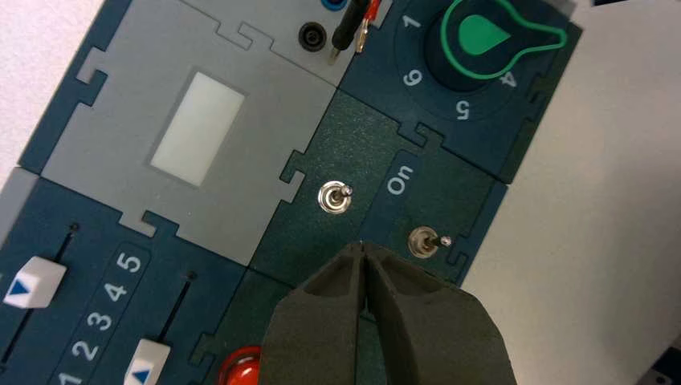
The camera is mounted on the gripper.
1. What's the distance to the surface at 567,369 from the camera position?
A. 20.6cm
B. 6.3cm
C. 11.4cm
A.
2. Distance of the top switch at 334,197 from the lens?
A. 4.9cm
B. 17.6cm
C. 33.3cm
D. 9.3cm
B.
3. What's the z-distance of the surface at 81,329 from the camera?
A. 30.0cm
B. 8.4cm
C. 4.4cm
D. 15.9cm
D.
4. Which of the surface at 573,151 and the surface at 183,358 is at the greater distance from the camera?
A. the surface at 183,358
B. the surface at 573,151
B.
